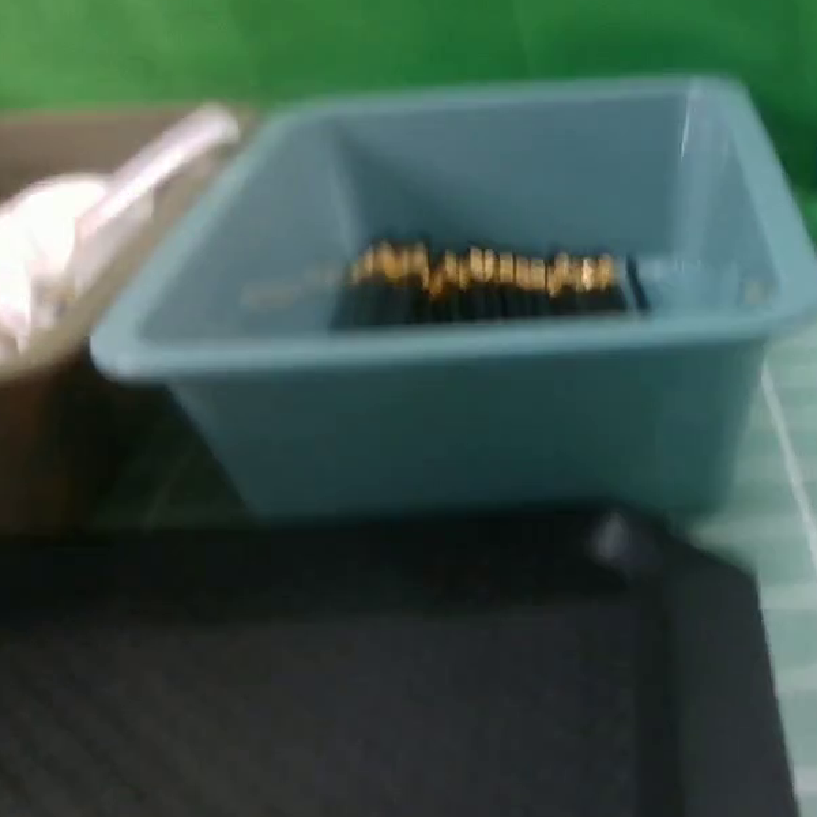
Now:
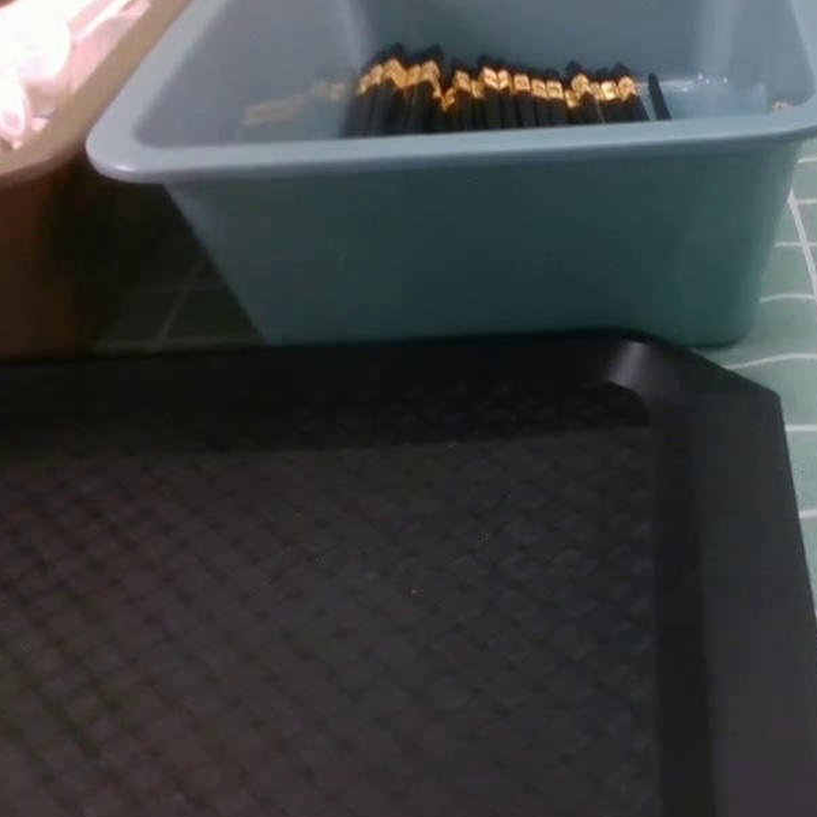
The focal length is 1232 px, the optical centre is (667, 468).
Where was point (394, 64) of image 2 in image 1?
[385, 254]
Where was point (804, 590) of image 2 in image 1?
[781, 764]
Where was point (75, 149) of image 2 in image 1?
[79, 349]
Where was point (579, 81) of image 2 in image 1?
[560, 267]
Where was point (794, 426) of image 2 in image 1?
[770, 601]
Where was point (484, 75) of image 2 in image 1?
[470, 263]
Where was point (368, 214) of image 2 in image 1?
[362, 399]
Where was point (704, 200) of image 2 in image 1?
[681, 385]
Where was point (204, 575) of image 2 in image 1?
[190, 753]
